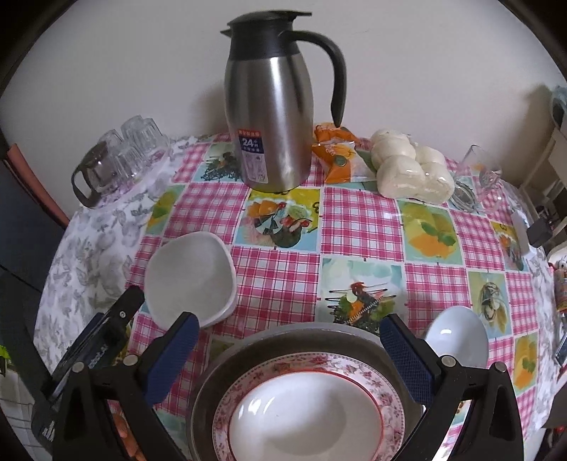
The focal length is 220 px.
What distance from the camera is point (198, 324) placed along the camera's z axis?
0.336ft

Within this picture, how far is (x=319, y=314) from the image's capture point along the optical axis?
25.0 centimetres

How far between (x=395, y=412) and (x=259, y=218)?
0.30 m

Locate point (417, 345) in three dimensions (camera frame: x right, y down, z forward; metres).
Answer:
(0.054, 0.040, 0.072)

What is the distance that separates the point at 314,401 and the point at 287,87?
1.122 ft

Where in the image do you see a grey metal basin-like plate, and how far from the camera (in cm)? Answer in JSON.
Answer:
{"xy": [283, 333], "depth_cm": 18.2}

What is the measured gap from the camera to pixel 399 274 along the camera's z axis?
26.8 cm

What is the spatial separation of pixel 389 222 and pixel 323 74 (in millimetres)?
313

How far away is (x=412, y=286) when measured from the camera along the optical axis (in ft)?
0.85

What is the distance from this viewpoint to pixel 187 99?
378 millimetres

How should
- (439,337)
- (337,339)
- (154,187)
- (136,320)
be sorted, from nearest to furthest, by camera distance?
(337,339), (439,337), (136,320), (154,187)

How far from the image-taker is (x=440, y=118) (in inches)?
13.19

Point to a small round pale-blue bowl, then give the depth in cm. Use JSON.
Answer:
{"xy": [457, 336], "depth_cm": 19.9}

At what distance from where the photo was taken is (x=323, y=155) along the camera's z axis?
339mm

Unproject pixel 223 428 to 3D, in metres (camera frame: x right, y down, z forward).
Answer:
(-0.060, 0.169, 0.148)

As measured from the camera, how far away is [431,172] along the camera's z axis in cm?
27.4

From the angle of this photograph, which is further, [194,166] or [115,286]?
[194,166]

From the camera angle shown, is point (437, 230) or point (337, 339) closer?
point (337, 339)

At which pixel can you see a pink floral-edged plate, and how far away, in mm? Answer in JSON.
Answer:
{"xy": [389, 400], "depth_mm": 153}

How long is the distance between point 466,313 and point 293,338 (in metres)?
0.21
